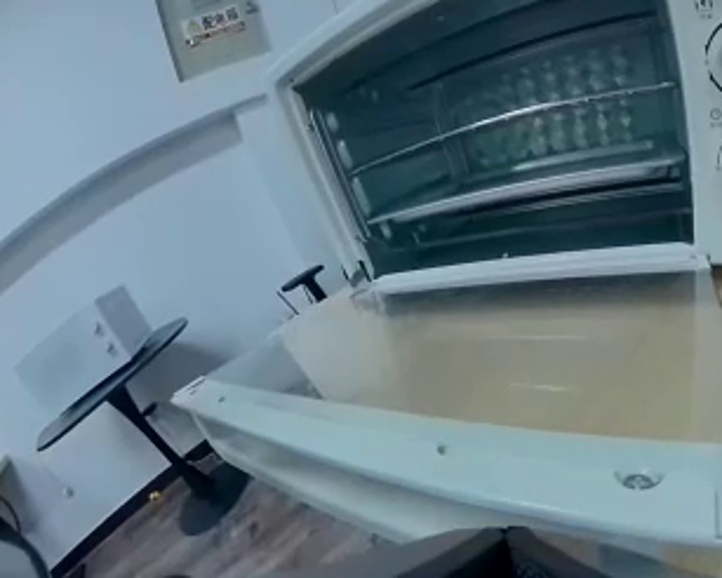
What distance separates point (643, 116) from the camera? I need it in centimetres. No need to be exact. Approximately 32 centimetres.
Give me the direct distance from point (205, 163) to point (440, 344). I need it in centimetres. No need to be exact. Best guess: 186 centimetres.
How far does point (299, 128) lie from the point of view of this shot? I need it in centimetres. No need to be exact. 37 centimetres, roughly.
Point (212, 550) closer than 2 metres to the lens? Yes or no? yes
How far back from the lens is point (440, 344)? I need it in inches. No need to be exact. Looks like 11 inches.
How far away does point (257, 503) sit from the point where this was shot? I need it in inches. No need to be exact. Roughly 51 inches from the viewpoint.
